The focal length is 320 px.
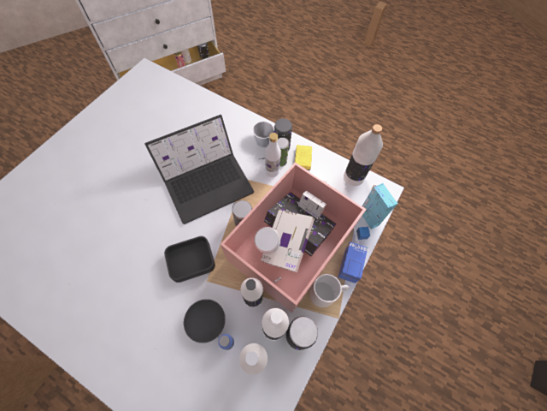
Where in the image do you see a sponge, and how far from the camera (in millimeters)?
(303, 156), 1331 millimeters

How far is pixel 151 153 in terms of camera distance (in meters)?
1.18

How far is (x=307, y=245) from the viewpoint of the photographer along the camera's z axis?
3.567 feet

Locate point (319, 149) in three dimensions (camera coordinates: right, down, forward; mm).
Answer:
(200, -245, 1387)

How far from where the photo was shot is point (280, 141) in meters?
1.24

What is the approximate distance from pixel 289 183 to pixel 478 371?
4.740 ft

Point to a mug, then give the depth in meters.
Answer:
(326, 290), 1.114 meters

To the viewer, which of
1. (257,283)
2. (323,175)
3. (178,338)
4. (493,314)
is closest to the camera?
(257,283)

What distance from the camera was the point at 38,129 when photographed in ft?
7.43

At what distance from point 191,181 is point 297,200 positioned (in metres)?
0.44

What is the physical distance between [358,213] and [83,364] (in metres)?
1.02

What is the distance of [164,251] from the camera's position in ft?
3.69

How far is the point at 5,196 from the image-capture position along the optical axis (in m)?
1.25

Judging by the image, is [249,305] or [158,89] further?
[158,89]

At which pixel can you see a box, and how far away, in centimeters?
(378,205), 110.8 centimeters

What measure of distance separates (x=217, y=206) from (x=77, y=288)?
559 mm

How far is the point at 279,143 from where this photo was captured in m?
1.23

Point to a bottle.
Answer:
(363,156)

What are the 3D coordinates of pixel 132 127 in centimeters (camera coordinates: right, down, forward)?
(-63.2, -35.0, 141.6)

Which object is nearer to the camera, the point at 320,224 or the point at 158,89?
the point at 320,224

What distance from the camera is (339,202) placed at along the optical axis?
1138 mm
